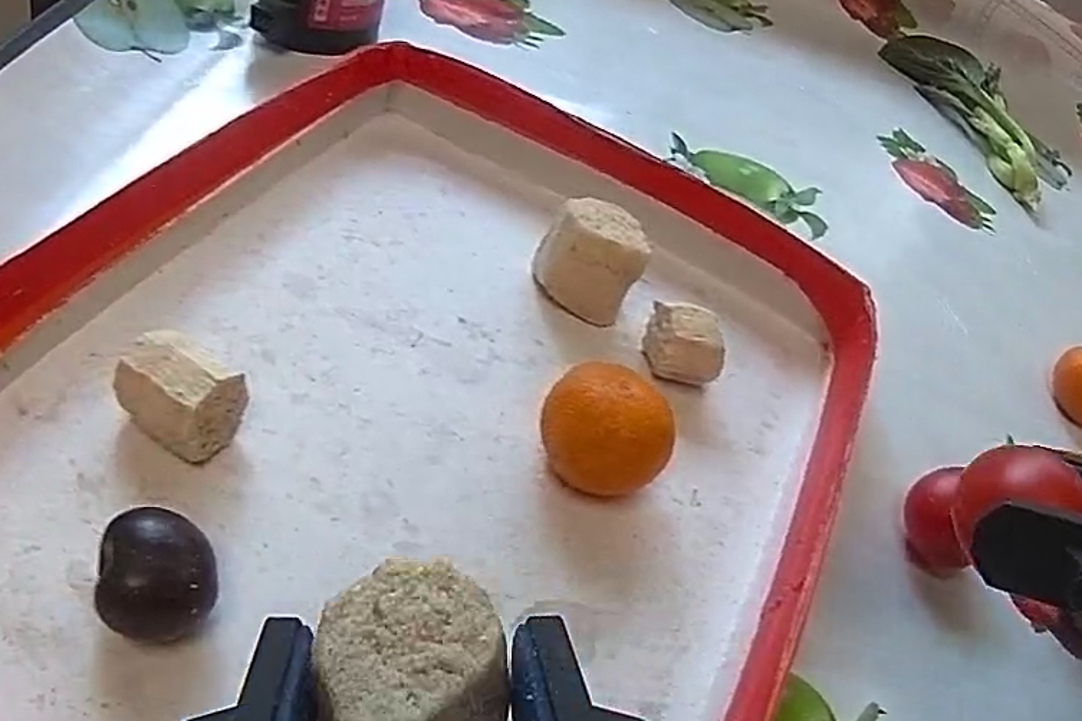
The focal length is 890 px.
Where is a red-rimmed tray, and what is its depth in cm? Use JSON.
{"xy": [832, 480], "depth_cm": 22.1}
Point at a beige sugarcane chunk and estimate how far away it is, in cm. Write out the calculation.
Position in the image: (408, 705)
Edges: (316, 696), (508, 678)
Apparent span = √((508 − 316)² + (696 − 678)²) = 193 px
Physical span ≈ 2.4 cm
Distance from the camera = focal length × physical span ÷ apparent span = 890 × 2.4 ÷ 193 = 11.1 cm
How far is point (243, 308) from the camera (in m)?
0.25
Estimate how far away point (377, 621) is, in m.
0.11
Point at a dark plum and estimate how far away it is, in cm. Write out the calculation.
Position in the image: (154, 573)
Edges: (150, 643), (166, 509)
Apparent span = √((166 − 150)² + (643 − 509)²) = 135 px
Physical span ≈ 2.8 cm
Distance from the camera = focal length × physical span ÷ apparent span = 890 × 2.8 ÷ 135 = 18.5 cm
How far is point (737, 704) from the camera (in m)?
0.18
